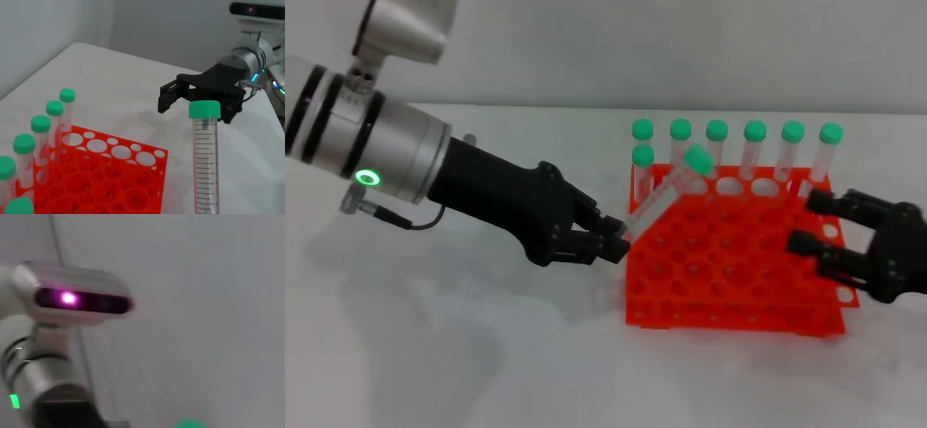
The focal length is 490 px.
**What's the camera depth reading for pixel x=181, y=296? In centimeters, please. Digits only.**
96.1

**Find the depth of pixel x=61, y=220. In centimeters, please. Digits only.**
140.9

**I need the actual distance from pixel x=178, y=337 to pixel x=246, y=247, not the on-screen one. In centimeters, please. Digits only.**
28.9

**Along the camera's optical axis, how much farther is pixel x=126, y=272 than pixel x=169, y=263? In centimeters, please. Digits only.**
16.0

**Do you think pixel x=178, y=337 or pixel x=246, y=247 is closer to the camera?**
pixel x=246, y=247

**how far pixel x=181, y=296 from pixel x=126, y=272
In centimeters, please. Digits only.**
21.6

**Taking 70 centimeters as the threshold, is pixel x=117, y=218 beyond it from the camera? True or false?**
True.

